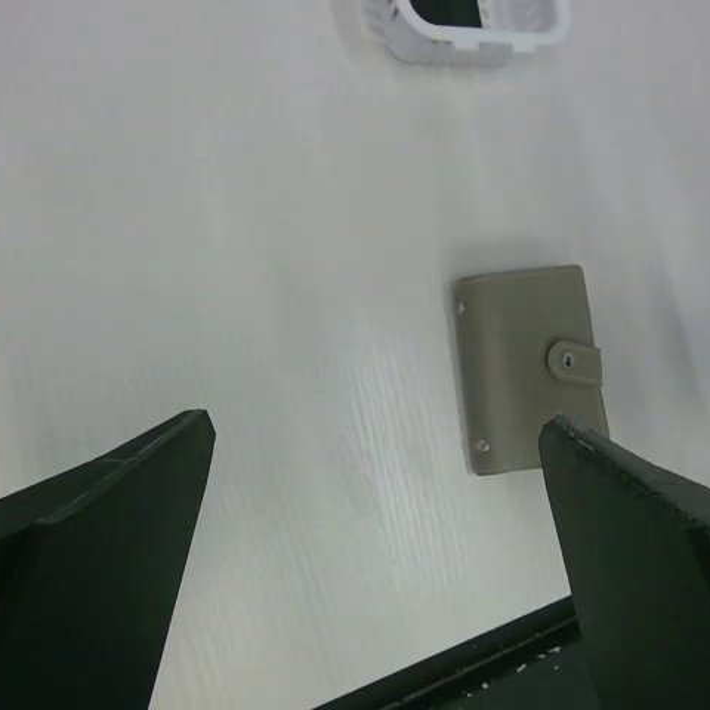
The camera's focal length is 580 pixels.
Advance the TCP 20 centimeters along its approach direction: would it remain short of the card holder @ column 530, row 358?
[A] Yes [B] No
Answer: B
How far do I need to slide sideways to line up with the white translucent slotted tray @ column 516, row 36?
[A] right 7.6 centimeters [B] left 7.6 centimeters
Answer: A
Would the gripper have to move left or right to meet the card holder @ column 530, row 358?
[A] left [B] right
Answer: B
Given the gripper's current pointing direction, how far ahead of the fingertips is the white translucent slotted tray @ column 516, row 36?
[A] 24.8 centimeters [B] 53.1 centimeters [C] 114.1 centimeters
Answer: A
